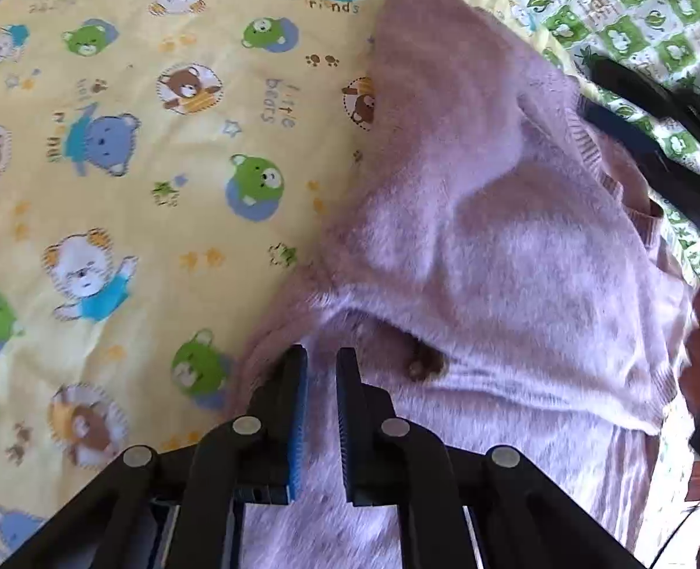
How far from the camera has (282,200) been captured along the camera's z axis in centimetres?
14.2

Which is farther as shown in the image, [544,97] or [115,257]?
[544,97]

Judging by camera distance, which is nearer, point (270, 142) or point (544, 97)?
point (270, 142)

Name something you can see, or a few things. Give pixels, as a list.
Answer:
- pink sweater (492, 247)

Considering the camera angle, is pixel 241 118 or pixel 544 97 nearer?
pixel 241 118

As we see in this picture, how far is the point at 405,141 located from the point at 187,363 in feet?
0.402

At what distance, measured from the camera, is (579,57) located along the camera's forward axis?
262mm

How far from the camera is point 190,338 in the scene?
0.117 m

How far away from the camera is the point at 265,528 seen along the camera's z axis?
104mm

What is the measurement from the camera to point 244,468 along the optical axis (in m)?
0.067

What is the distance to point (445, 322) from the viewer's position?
0.457ft

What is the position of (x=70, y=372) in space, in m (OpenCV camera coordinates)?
(-0.095, 0.032, 0.093)

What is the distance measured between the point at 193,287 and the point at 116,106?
88mm

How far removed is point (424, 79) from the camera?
14.9cm

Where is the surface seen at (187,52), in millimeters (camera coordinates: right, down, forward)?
(-75, -110, 131)

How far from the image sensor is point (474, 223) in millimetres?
153

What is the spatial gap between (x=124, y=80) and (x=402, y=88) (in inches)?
5.08

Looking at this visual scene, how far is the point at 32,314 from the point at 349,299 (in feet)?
0.384
